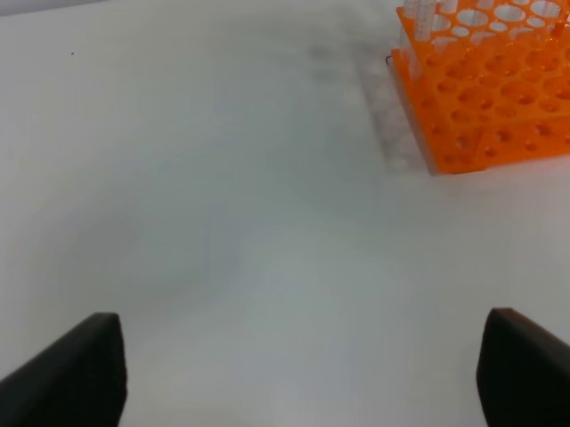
(1) Which lies at the greater depth: the spot at pixel (86, 22) or the spot at pixel (360, 355)?
Solution: spot at pixel (86, 22)
(2) How far back from the lens is the spot at pixel (244, 257) in inches? Digits only.
Solution: 15.1
(3) Which is closer to where the photo was taken from, the spot at pixel (243, 268) or the spot at pixel (438, 382)?
Solution: spot at pixel (438, 382)
(4) Give the 3D distance separating the spot at pixel (244, 257) and the spot at pixel (243, 268). [inches] Digits only.
Solution: 0.4
